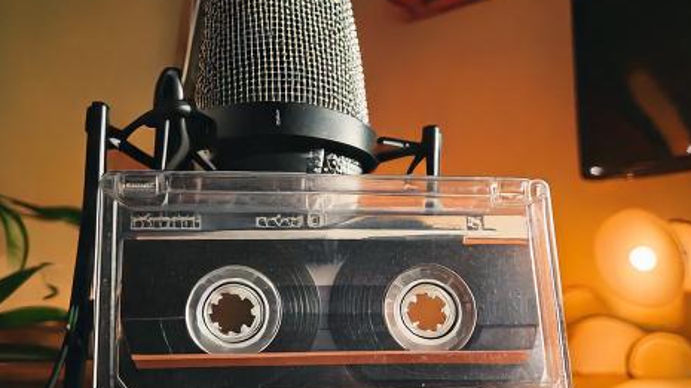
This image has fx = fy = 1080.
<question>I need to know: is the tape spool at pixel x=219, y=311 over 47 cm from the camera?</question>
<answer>no</answer>
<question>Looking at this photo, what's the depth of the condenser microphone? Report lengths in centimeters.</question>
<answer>around 26.0 cm</answer>
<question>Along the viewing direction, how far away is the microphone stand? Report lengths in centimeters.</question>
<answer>around 26.2 cm</answer>
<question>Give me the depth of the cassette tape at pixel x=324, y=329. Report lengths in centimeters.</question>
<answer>around 24.5 cm</answer>
